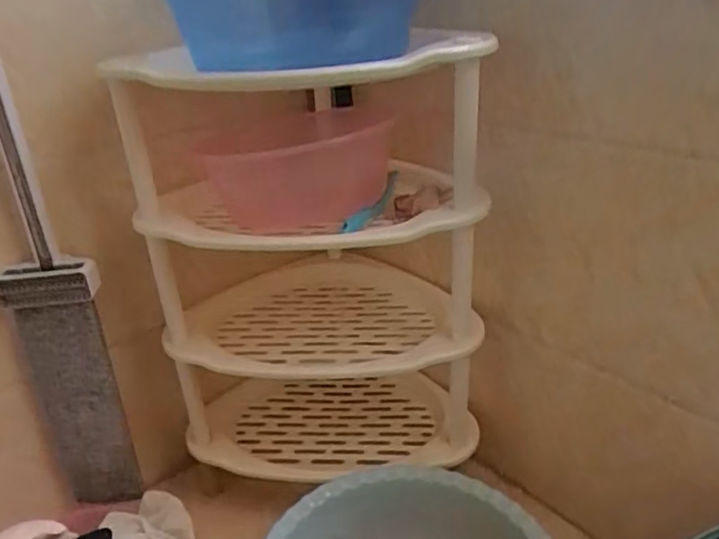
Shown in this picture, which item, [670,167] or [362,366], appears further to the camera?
[362,366]

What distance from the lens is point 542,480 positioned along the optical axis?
0.983 m

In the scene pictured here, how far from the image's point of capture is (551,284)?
2.807 ft

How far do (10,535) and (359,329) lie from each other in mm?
529

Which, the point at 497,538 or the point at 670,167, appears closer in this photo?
the point at 670,167

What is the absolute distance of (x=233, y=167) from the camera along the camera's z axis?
792 mm

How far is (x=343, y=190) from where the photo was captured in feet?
2.743

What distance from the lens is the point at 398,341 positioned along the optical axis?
0.929m

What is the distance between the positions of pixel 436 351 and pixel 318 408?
1.134 ft

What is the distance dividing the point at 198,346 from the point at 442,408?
0.418 m

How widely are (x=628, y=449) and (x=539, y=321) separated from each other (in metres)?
0.208

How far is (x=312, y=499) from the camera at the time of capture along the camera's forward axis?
2.752ft

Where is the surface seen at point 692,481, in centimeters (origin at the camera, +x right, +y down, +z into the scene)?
(41.9, 26.7, 77.1)

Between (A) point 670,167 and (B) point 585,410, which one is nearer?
(A) point 670,167

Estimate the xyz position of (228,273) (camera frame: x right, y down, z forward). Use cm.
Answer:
(-23.0, 0.7, 105.2)

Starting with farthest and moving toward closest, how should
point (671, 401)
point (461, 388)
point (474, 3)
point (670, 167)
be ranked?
point (461, 388)
point (474, 3)
point (671, 401)
point (670, 167)

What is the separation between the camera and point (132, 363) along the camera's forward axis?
0.953 m

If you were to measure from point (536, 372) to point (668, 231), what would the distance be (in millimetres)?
328

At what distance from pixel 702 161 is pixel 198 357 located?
67.6cm

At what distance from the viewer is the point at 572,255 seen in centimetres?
81.3

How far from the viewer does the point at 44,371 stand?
2.750ft

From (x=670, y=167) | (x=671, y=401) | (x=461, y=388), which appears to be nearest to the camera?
(x=670, y=167)

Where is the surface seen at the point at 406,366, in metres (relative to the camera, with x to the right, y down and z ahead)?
(0.066, 0.135, 0.842)
